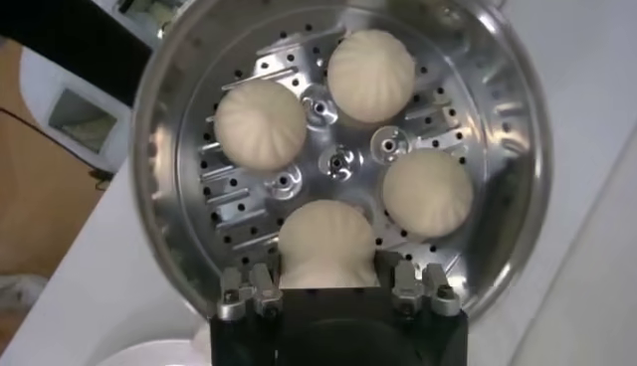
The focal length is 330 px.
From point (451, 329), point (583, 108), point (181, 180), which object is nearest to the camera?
point (451, 329)

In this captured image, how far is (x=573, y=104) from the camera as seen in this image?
470mm

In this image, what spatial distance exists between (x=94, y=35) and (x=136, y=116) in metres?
0.74

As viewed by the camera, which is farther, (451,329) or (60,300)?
(60,300)

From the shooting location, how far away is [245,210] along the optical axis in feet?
0.90

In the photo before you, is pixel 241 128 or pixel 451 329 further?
pixel 241 128

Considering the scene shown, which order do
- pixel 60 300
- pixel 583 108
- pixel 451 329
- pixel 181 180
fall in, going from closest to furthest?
pixel 451 329 → pixel 181 180 → pixel 60 300 → pixel 583 108

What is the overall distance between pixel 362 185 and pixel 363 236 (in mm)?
57

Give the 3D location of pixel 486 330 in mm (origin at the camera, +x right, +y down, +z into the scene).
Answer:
(226, 198, 452)

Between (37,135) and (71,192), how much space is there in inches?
9.07

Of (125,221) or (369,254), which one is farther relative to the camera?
(125,221)

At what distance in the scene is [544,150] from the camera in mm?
235

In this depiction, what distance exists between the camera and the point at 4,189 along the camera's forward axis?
3.791 feet

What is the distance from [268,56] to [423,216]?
18.0 centimetres

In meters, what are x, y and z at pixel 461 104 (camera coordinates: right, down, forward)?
(0.116, -0.069, 0.275)

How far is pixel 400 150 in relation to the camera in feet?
0.91

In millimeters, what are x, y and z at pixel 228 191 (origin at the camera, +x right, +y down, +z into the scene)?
(-78, 4, 273)

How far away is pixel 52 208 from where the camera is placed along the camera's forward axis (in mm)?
1163

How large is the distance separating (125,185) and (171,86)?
9.89 inches

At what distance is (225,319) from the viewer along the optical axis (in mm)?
141

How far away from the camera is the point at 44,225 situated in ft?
3.82

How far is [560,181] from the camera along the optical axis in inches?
18.33

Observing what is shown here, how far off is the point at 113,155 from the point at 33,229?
538 millimetres
